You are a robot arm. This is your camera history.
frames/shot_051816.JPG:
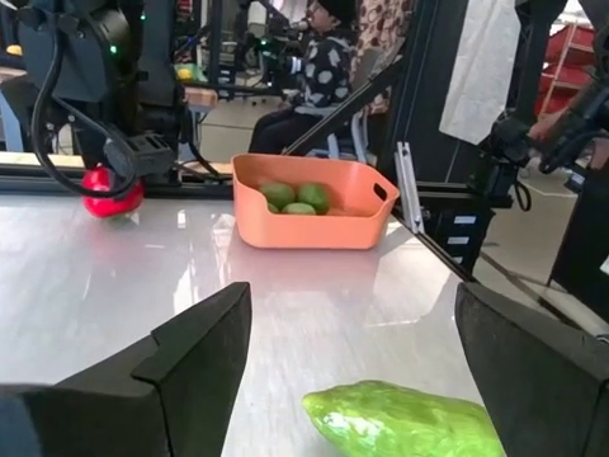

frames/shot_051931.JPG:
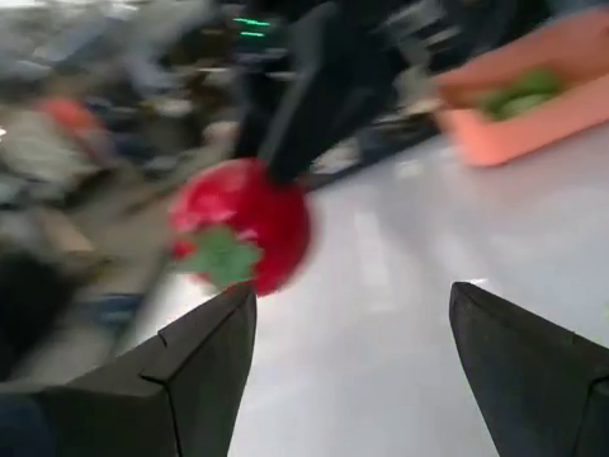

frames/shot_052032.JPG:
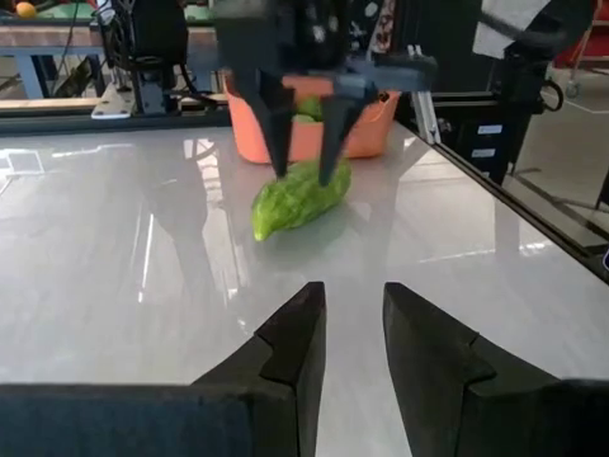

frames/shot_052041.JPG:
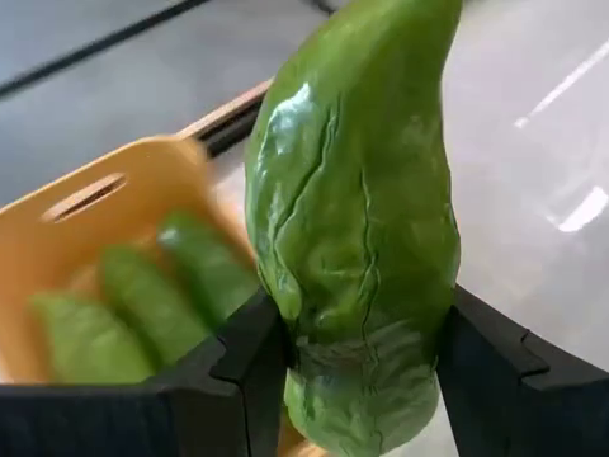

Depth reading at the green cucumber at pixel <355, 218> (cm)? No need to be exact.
The camera is 7cm from the green cucumber at pixel <355, 218>.
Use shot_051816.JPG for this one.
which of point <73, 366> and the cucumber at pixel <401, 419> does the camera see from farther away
It's point <73, 366>.
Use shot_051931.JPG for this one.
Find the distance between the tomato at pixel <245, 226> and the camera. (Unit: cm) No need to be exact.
Approximately 18cm.
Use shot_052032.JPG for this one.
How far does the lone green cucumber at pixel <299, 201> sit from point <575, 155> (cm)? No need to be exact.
Estimated: 301cm.
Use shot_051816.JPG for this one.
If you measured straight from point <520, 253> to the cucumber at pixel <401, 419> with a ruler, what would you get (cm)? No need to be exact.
Looks like 270cm.
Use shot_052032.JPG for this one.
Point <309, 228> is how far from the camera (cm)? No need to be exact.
I'd say 37cm.
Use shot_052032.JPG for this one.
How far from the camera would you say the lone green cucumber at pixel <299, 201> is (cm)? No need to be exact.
Maybe 34cm.
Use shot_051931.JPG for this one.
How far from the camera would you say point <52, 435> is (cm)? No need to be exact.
About 4cm from the camera.
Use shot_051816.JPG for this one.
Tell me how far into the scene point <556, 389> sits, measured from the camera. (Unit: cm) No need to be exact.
It's roughly 7cm from the lens.
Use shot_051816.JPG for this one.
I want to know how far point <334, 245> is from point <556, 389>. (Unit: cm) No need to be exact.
Straight line: 44cm.
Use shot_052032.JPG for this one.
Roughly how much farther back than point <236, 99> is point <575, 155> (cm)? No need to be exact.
225cm farther.
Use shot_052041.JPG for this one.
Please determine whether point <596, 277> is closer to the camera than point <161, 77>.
Yes
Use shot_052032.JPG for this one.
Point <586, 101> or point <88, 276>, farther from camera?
That would be point <586, 101>.
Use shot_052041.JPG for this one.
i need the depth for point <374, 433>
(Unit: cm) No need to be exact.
Point <374, 433> sits about 9cm away.
